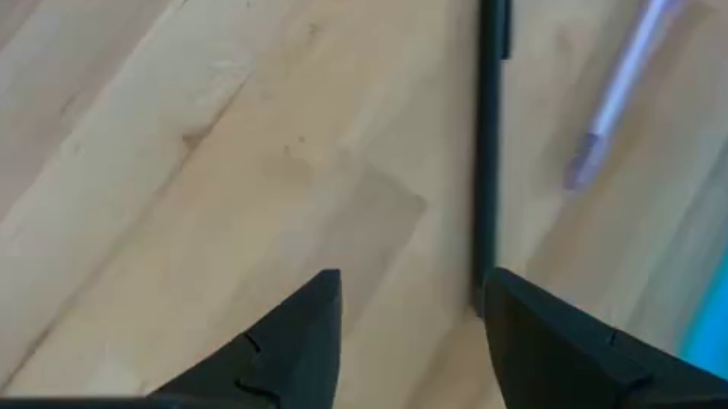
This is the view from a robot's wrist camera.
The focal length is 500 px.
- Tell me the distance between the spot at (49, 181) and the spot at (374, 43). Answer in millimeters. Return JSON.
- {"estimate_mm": 135}
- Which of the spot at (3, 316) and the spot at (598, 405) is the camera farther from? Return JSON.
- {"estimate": "spot at (3, 316)"}
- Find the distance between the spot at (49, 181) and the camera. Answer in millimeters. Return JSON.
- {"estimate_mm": 190}
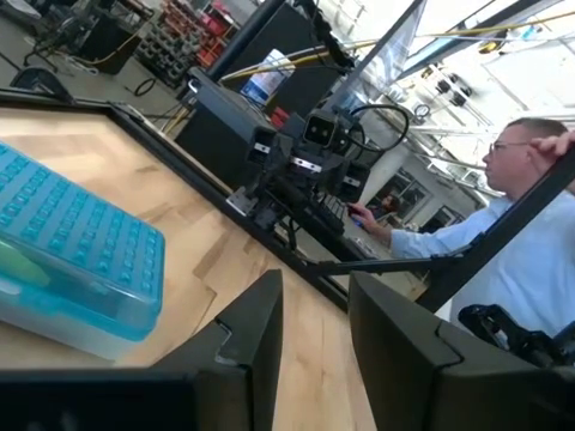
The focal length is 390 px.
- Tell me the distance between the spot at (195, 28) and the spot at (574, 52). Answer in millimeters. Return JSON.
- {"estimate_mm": 3465}
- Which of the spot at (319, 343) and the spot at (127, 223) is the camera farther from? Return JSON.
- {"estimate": "spot at (319, 343)"}
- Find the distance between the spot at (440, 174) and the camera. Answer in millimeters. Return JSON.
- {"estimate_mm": 4186}
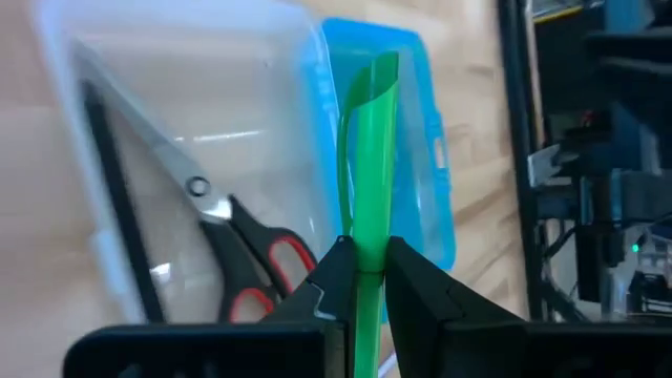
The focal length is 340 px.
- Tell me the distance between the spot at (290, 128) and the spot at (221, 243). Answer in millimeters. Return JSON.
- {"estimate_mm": 100}
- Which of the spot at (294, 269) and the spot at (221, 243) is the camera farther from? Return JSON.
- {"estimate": "spot at (294, 269)"}
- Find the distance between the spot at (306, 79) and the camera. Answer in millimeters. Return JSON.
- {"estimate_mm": 261}
